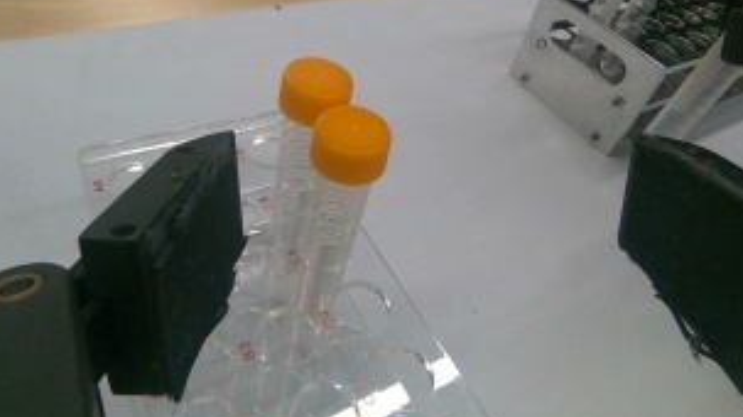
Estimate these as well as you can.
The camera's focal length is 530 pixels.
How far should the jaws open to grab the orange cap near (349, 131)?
2.0 centimeters

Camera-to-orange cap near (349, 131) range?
13.8 centimeters

